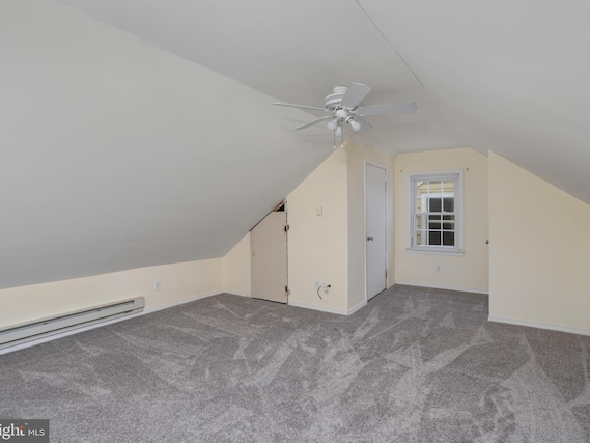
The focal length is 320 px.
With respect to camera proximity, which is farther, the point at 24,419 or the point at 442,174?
the point at 442,174

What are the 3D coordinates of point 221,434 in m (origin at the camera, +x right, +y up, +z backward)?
(-0.44, -1.28, -1.97)

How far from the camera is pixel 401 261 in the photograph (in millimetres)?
5767

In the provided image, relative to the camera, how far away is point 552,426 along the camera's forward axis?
191cm

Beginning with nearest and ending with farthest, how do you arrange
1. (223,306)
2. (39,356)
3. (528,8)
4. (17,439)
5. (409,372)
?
(528,8) → (17,439) → (409,372) → (39,356) → (223,306)

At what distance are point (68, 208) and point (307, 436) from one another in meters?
2.51

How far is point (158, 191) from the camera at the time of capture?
3.13 m

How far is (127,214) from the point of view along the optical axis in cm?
321

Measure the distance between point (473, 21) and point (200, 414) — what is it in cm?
256

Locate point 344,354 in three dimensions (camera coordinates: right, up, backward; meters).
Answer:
(0.47, -1.24, -3.01)

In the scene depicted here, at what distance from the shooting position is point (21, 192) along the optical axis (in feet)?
7.71

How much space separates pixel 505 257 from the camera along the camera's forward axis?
3732 millimetres

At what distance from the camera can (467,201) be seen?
5173mm

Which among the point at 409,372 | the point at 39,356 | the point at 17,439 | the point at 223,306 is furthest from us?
the point at 223,306

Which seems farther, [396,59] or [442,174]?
[442,174]

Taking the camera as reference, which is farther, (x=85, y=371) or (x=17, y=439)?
(x=85, y=371)

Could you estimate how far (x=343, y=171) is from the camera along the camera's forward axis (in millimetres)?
4152

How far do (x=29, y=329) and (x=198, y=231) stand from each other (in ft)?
6.35

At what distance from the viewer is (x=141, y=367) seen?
2.86 metres

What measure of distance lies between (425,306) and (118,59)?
14.3 feet

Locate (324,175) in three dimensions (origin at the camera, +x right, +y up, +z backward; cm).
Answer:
(40, 61, -434)

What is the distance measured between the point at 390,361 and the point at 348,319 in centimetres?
118

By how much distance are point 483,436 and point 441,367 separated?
0.85m
